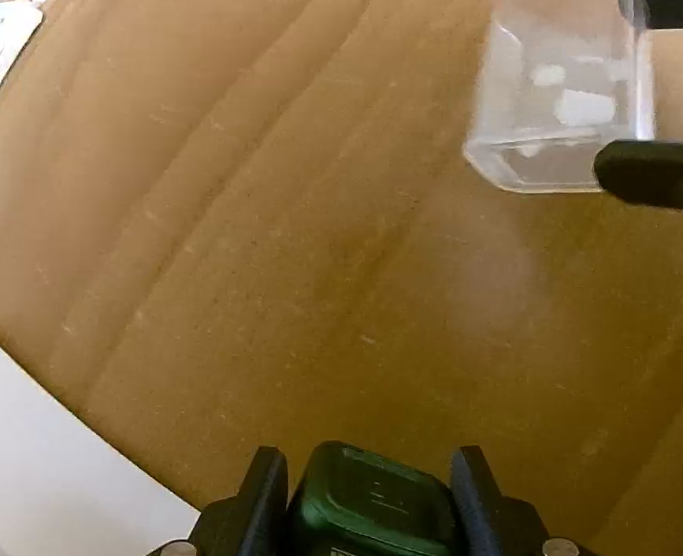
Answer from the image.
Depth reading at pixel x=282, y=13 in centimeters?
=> Around 15.4cm.
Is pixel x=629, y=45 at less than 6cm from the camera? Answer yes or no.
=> No.
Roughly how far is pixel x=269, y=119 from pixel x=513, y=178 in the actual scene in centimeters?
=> Around 8.4cm.
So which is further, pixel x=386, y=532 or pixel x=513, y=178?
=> Pixel x=513, y=178.
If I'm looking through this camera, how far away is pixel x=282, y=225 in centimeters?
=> Around 15.9cm.
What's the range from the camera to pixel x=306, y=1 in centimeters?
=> Around 15.3cm.
